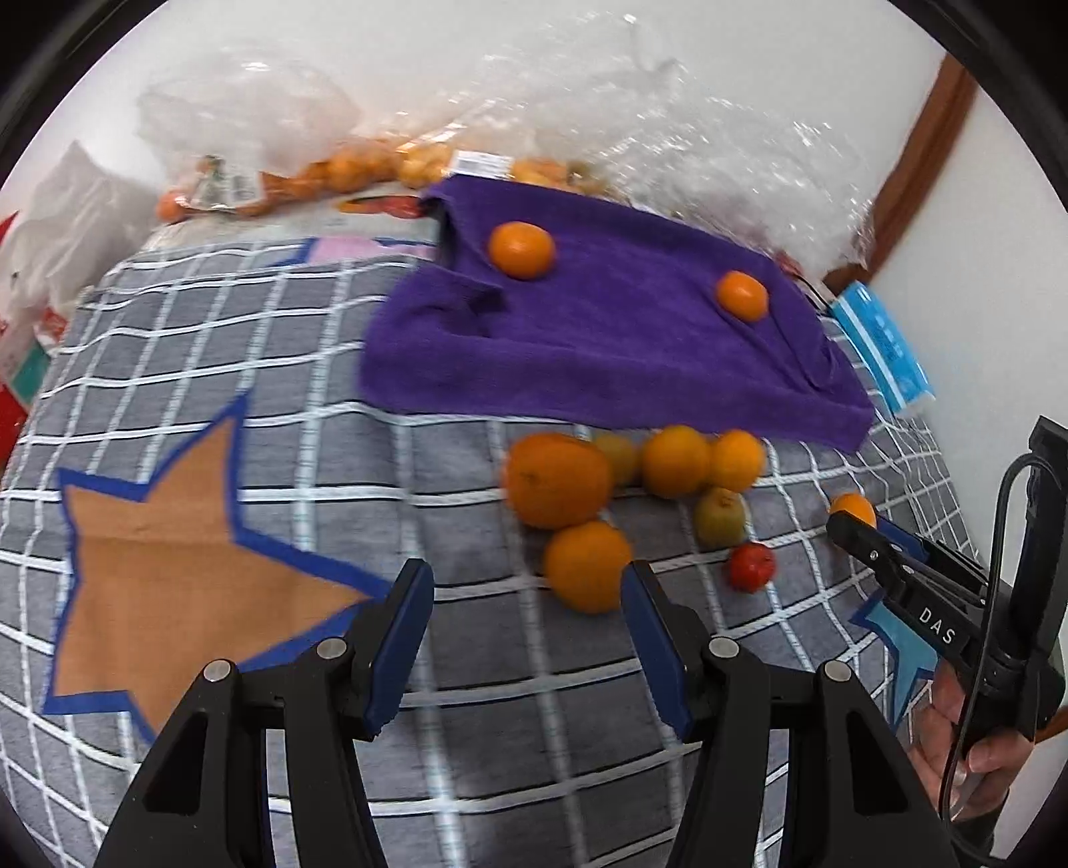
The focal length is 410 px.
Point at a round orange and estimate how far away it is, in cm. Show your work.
Location: (584, 561)
Edges: (573, 608), (598, 521)
Size in the image = √((598 - 573)² + (608 - 521)²) = 91 px
True size ≈ 3.2 cm
Distance = focal length × true size / size in the image = 410 × 3.2 / 91 = 14.4 cm
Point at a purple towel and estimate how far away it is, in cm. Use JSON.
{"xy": [621, 338], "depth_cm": 23.4}
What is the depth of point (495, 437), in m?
0.178
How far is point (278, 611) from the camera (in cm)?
11.7
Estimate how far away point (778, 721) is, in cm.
6.0
